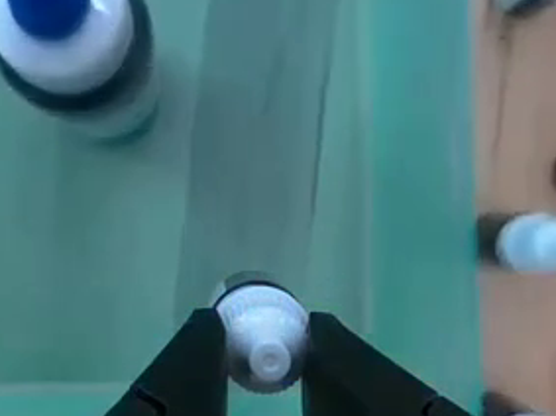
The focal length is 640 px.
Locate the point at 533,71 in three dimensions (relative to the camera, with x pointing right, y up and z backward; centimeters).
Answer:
(8.9, 4.8, -23.4)

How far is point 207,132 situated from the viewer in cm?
21.6

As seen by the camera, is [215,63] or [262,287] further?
[215,63]

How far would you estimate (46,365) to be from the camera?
205 millimetres

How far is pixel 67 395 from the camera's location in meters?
0.206

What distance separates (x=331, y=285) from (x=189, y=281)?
0.159ft

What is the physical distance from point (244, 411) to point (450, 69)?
0.453 ft

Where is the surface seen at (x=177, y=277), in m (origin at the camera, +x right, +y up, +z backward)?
(-0.034, -0.024, -0.213)

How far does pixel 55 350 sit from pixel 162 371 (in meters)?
0.142

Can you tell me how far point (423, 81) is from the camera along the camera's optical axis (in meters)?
0.228

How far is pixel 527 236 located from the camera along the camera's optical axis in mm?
193

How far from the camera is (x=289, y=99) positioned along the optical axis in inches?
8.69

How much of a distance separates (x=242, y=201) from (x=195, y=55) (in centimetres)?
5.2

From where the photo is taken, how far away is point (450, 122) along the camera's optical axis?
0.751 ft

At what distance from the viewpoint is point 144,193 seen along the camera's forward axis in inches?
8.35

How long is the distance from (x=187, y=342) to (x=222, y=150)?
0.133m

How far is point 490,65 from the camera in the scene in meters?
0.231

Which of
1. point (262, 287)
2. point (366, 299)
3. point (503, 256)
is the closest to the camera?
point (262, 287)

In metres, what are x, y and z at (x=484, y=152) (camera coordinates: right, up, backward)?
(0.071, 0.019, -0.230)

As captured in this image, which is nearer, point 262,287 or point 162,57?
point 262,287

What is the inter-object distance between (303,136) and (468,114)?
0.193ft

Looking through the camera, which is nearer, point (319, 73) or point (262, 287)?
point (262, 287)

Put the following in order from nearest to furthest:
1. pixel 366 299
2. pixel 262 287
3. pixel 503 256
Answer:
pixel 262 287 < pixel 503 256 < pixel 366 299
